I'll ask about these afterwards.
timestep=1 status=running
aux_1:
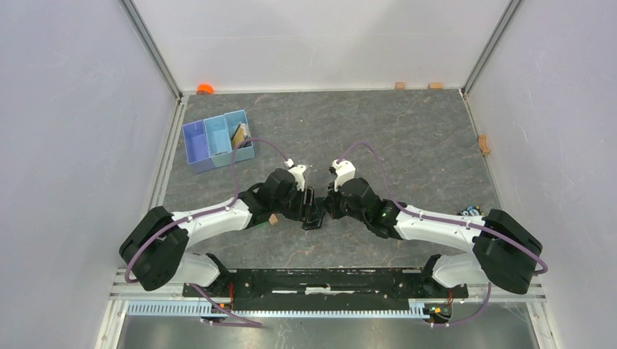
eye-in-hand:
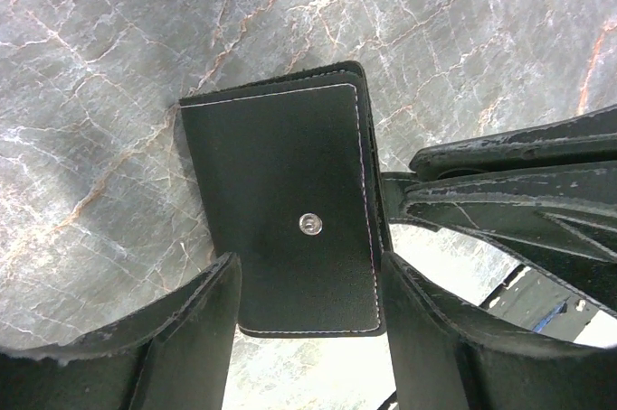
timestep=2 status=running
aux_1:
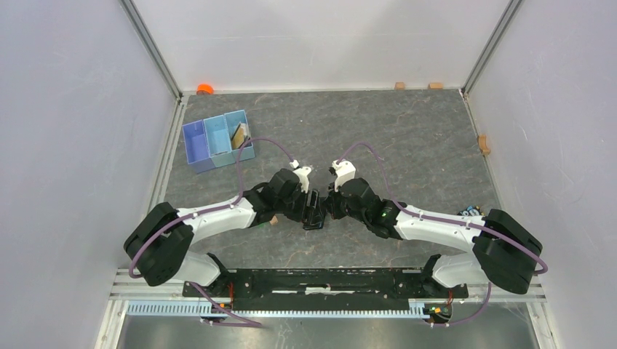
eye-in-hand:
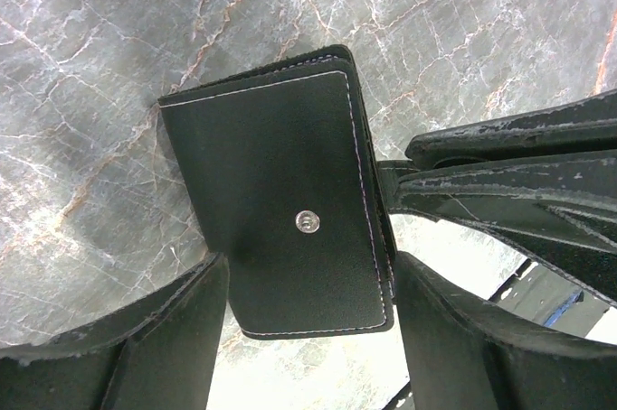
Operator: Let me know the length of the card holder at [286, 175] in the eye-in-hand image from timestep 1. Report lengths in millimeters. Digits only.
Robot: 102
